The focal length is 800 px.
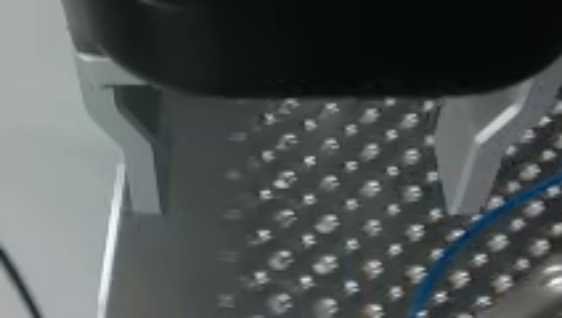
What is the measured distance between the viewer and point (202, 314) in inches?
13.05

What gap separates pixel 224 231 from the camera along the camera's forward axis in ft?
1.150

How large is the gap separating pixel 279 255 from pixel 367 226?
0.044m

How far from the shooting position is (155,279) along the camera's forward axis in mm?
334

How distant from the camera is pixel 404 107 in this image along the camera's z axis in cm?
40.3

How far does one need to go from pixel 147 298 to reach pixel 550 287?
18.2 centimetres

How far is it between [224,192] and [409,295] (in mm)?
93

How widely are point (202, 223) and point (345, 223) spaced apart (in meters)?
0.065

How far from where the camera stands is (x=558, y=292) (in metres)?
0.193

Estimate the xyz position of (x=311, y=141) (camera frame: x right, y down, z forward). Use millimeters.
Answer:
(14, -8, 381)

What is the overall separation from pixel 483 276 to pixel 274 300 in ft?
0.319

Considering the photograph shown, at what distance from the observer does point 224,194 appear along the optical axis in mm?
359

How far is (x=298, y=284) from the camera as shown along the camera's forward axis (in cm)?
34.7

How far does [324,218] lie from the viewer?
1.193ft

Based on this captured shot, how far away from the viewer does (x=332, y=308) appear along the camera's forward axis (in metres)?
0.344

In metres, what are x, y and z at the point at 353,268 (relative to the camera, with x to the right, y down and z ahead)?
(0.032, 0.048, 0.355)

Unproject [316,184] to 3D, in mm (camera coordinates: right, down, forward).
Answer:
(16, 12, 371)
